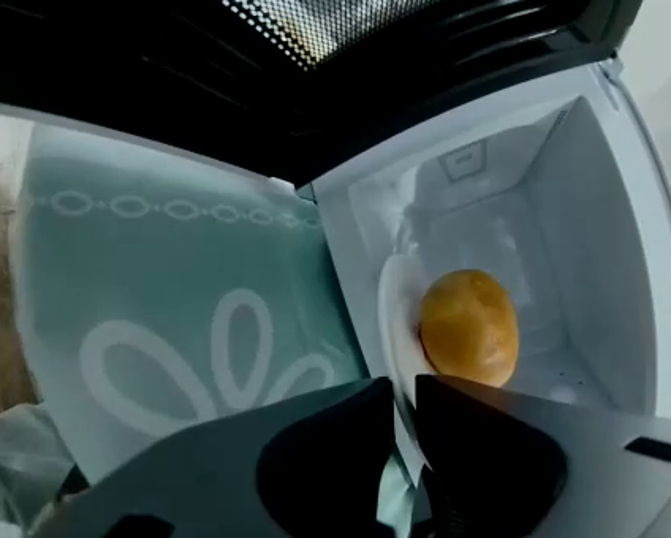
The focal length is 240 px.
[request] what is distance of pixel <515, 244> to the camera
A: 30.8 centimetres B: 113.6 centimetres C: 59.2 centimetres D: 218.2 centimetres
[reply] A: 30.8 centimetres
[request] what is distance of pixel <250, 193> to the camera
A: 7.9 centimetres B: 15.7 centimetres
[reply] B: 15.7 centimetres
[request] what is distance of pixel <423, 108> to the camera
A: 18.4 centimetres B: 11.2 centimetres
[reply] B: 11.2 centimetres
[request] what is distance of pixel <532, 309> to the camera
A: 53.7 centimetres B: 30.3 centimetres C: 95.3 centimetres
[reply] B: 30.3 centimetres
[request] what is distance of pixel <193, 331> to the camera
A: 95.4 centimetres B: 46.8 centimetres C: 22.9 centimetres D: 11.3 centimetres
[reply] D: 11.3 centimetres
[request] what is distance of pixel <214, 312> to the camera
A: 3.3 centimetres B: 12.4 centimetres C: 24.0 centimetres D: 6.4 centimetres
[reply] B: 12.4 centimetres
